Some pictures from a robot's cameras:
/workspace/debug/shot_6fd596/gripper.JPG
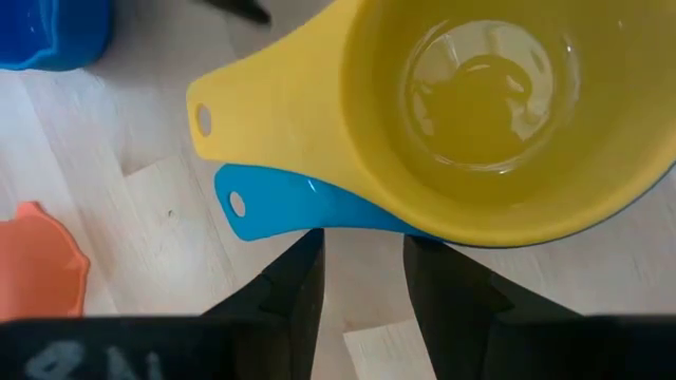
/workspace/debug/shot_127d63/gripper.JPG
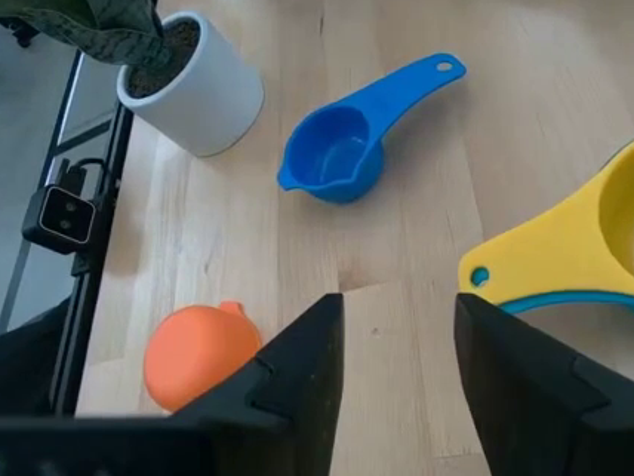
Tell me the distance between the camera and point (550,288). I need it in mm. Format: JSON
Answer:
{"result_mm": 187}
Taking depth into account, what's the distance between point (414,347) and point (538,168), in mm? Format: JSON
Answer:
{"result_mm": 124}
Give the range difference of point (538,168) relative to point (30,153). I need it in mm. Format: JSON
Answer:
{"result_mm": -2315}
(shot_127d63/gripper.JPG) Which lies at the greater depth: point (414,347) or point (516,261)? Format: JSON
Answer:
{"result": "point (414,347)"}
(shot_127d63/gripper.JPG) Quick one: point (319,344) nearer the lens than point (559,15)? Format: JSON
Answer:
{"result": true}
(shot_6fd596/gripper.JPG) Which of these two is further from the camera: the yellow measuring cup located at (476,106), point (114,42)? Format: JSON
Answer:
{"result": "point (114,42)"}
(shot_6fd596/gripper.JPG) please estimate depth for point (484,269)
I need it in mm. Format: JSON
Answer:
{"result_mm": 76}
